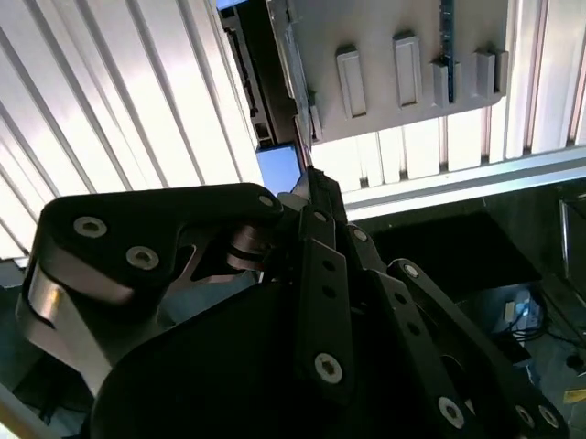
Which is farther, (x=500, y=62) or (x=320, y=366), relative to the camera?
(x=500, y=62)

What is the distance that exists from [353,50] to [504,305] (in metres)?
1.025

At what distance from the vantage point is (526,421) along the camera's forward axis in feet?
0.250

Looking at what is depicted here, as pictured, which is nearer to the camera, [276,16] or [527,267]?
[276,16]

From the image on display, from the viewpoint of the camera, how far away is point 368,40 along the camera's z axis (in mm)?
291

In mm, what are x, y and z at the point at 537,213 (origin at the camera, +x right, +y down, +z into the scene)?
(890, -14, 1299)

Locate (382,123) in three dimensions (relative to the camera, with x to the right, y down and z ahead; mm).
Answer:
(82, -85, 327)

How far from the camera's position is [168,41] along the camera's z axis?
30.2 centimetres

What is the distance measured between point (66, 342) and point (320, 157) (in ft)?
0.987

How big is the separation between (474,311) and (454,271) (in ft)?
0.420

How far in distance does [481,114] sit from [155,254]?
13.34 inches

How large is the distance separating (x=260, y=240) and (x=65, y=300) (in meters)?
0.053

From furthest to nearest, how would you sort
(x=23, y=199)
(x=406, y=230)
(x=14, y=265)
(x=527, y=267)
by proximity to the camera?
(x=406, y=230), (x=527, y=267), (x=14, y=265), (x=23, y=199)

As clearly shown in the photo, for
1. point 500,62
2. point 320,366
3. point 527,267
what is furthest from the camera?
point 527,267

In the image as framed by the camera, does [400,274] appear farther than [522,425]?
Yes

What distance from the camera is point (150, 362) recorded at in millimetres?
59

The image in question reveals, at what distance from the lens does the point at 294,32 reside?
0.289 m

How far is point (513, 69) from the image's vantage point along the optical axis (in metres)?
0.307

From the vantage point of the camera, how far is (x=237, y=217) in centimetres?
10.2

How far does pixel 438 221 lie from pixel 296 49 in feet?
3.881

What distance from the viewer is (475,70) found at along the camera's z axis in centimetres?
30.0

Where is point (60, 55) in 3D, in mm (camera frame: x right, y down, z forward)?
(-199, -140, 308)

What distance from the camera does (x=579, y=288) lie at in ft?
3.828
